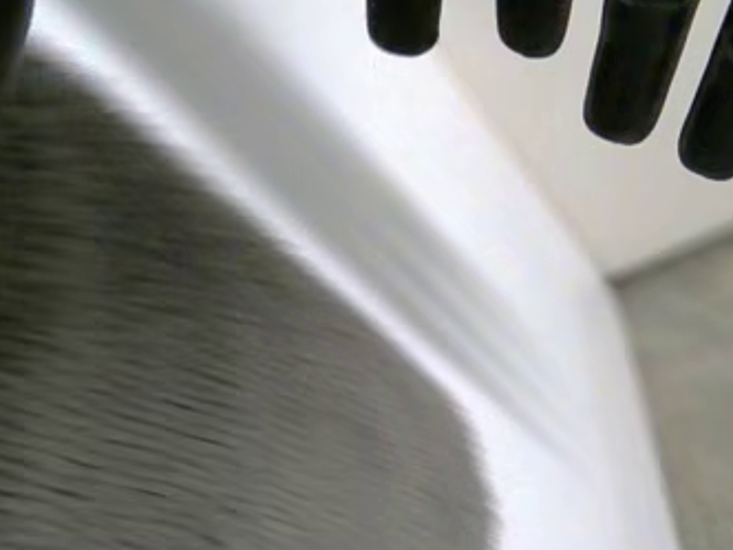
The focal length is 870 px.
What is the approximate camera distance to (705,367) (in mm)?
836

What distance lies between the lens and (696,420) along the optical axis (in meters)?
0.807

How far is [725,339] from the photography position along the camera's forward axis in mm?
842

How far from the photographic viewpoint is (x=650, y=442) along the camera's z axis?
2.542 ft
